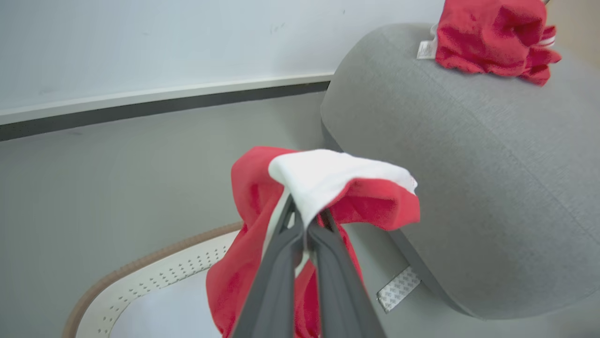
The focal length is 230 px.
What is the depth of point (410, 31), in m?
0.401
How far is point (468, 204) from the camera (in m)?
0.325
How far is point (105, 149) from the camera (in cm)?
48.1
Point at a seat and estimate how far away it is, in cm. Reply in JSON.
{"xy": [468, 140], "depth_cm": 32.0}
